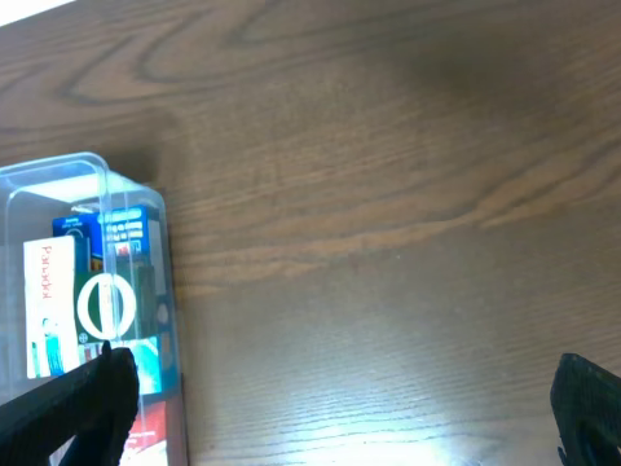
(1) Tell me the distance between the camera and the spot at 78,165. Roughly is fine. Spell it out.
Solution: fourteen inches
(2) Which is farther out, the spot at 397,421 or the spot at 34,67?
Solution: the spot at 34,67
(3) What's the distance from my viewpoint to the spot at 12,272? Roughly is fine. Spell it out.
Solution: fifteen inches
